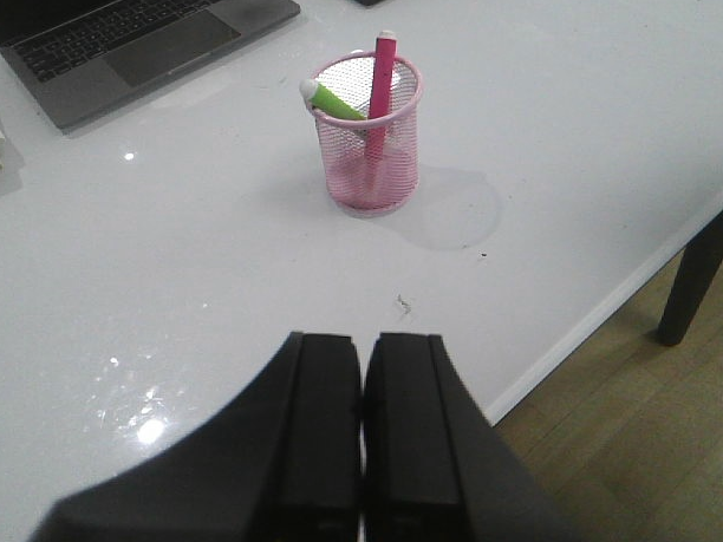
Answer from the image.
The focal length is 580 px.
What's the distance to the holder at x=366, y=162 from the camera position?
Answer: Depth: 17.2 inches.
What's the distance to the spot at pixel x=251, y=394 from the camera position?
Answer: Depth: 3.6 inches.
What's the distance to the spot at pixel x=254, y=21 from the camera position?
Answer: Depth: 26.1 inches.
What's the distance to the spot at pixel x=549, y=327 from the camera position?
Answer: Depth: 15.8 inches.
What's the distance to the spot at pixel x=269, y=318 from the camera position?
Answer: Depth: 16.9 inches.
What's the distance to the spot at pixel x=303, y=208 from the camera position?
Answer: Depth: 19.4 inches.
